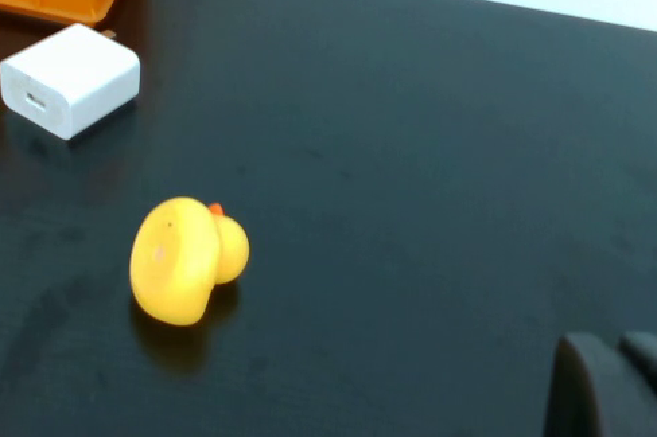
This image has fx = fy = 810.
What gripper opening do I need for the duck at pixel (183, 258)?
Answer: 2.1 in
